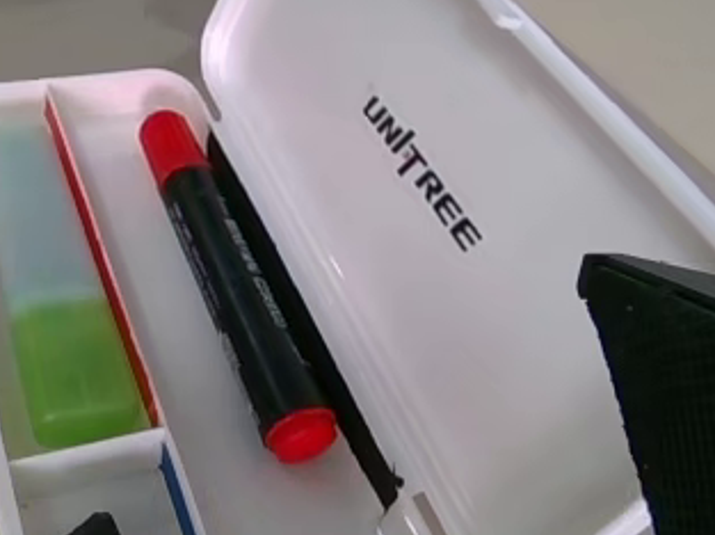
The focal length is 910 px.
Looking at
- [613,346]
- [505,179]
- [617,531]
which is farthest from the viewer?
[505,179]

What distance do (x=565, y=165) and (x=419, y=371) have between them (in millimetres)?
62

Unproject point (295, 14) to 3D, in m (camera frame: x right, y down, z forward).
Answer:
(-0.020, -0.080, 0.284)

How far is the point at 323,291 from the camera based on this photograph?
0.255 m

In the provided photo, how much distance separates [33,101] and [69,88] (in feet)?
0.043

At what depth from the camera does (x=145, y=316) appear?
24.6cm

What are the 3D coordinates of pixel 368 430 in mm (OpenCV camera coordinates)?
(2, 40, 227)

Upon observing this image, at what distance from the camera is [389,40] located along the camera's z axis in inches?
10.03

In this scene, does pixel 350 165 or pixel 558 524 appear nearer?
pixel 558 524

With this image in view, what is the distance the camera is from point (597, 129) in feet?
0.684

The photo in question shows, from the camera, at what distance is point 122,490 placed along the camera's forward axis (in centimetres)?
20.8

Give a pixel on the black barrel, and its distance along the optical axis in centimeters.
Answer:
[227,282], 24.5 centimeters

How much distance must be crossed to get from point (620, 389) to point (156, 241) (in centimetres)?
18.9

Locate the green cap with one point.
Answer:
(51, 307)

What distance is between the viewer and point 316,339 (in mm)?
238

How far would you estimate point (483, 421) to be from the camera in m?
0.219

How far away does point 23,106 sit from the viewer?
0.926ft

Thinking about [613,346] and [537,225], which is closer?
[613,346]

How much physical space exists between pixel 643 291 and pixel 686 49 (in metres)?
0.395
